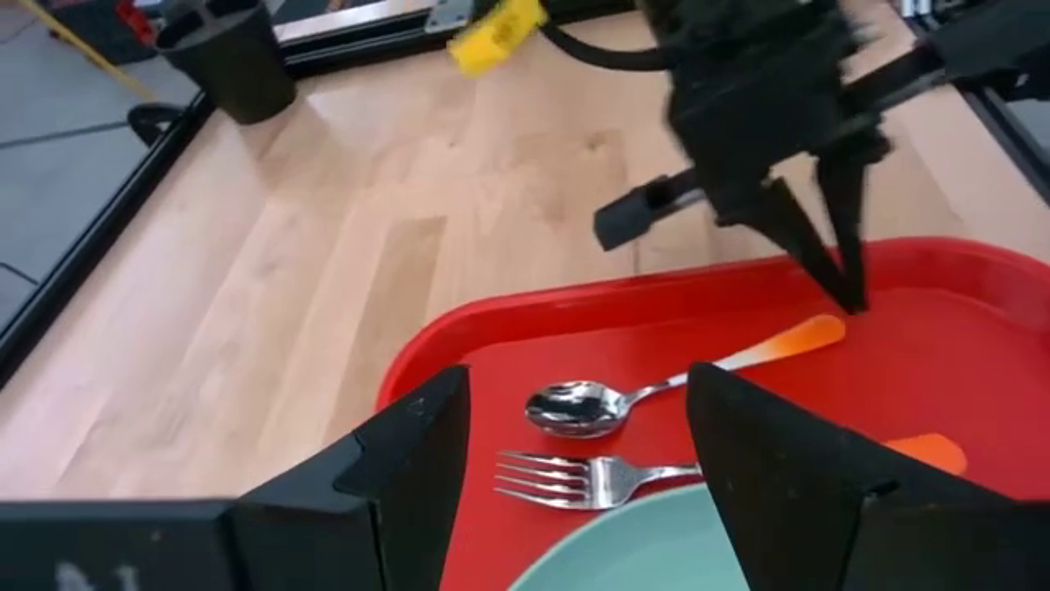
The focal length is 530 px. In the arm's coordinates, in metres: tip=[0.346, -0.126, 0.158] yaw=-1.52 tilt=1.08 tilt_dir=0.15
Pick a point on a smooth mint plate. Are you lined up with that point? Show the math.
Smooth mint plate: at (658, 550)
Going straight down, the gripper lands at: (621, 578)
Error right in the picture ≈ 0.017 m
Error up in the picture ≈ 0.010 m
Picture right, in the arm's axes = (cos(yaw), sin(yaw)) = (cos(-1.52), sin(-1.52)) = (0.051, -0.999)
Picture up, in the arm's axes = (-sin(yaw), cos(yaw)) = (0.999, 0.051)
Move = error right · picture right + error up · picture up = 0.017 · (0.051, -0.999) + 0.010 · (0.999, 0.051) = (0.011, -0.016) m
New position = tip + move = (0.346, -0.126) + (0.011, -0.016) = (0.357, -0.142) m
Distance to move = √(0.011² + (-0.016)²) = 0.019 m
Lined up (within 0.02 m)? 0.019 < 0.02, so yes
